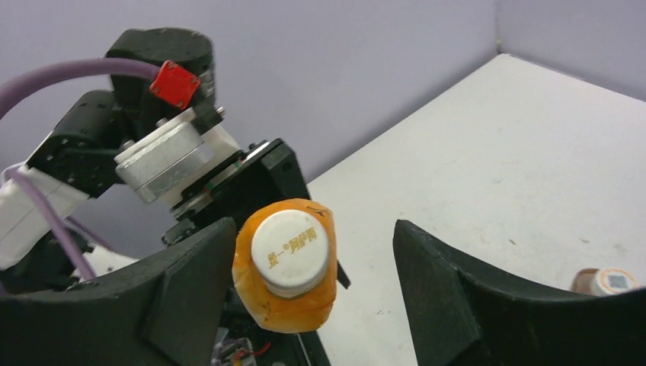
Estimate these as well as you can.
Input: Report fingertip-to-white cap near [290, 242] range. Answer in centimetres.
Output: 1.4 cm
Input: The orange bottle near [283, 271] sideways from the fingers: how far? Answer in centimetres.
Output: 1.3 cm left
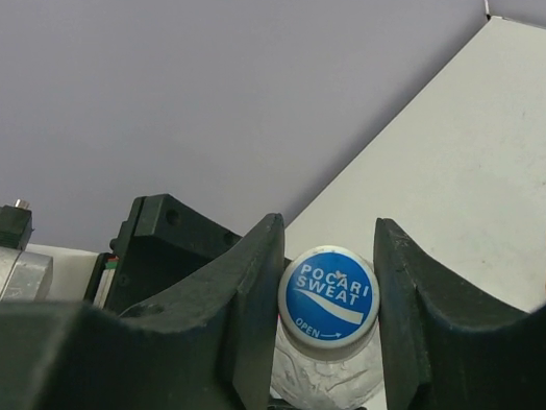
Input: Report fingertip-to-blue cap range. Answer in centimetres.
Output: 3.2 cm
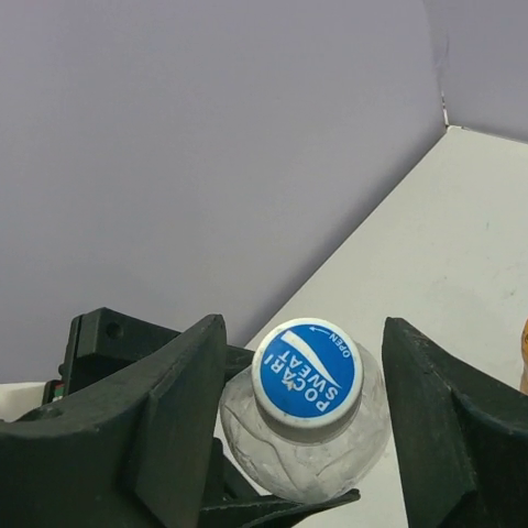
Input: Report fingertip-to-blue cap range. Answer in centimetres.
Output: 3.0 cm
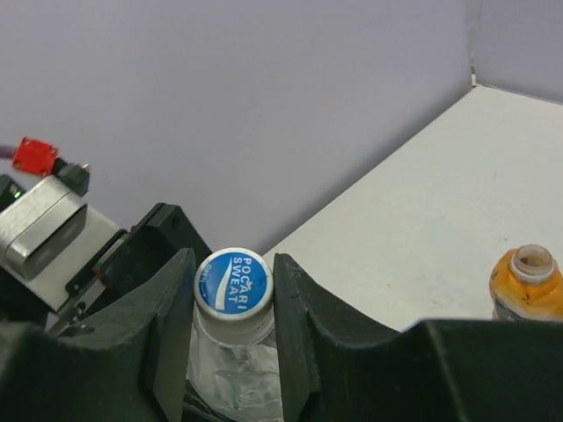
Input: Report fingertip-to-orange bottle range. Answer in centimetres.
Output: 32.4 cm
